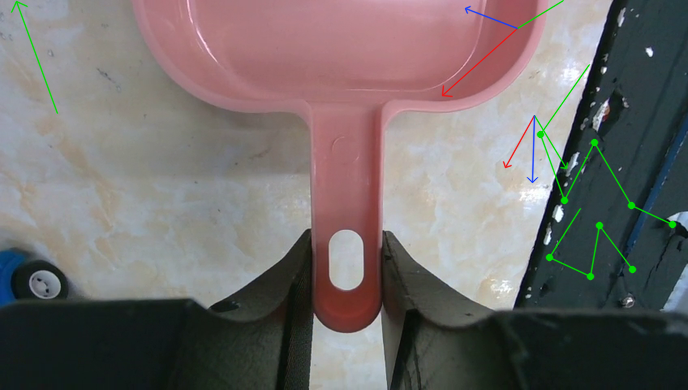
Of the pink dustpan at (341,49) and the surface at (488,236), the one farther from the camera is the surface at (488,236).
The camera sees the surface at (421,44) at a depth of 149 mm.
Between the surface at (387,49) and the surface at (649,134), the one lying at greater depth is the surface at (649,134).
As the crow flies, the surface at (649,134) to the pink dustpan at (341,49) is 184 mm.
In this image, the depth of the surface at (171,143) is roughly 163 mm.
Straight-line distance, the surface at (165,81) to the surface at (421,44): 112 mm.
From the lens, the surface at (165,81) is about 152 mm away.
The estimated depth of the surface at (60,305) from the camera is 34 mm.
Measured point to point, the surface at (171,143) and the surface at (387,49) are 107 mm apart.
